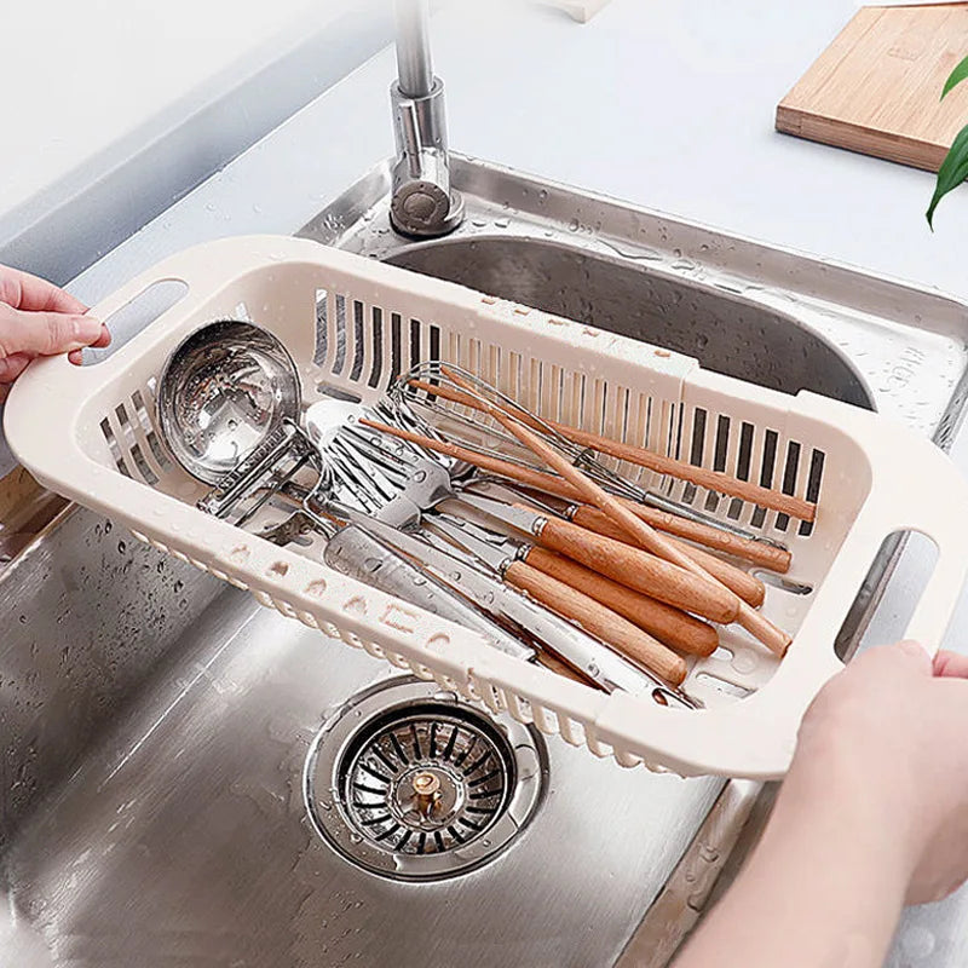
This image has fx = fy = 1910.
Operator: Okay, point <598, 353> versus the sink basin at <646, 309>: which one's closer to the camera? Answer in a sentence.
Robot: Weighing point <598, 353> against the sink basin at <646, 309> for camera distance, the nearer is point <598, 353>.
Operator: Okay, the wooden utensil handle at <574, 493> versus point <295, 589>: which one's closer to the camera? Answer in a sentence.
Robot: Weighing the wooden utensil handle at <574, 493> against point <295, 589> for camera distance, the nearer is point <295, 589>.
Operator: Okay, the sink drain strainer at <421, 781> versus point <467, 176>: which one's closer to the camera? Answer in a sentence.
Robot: Weighing the sink drain strainer at <421, 781> against point <467, 176> for camera distance, the nearer is the sink drain strainer at <421, 781>.
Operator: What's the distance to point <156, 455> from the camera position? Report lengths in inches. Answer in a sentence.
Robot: Relative to the camera, point <156, 455> sits at a depth of 35.8in.
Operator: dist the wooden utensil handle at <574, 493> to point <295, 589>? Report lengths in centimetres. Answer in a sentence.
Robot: The real-world distance between the wooden utensil handle at <574, 493> and point <295, 589> is approximately 17.4cm.
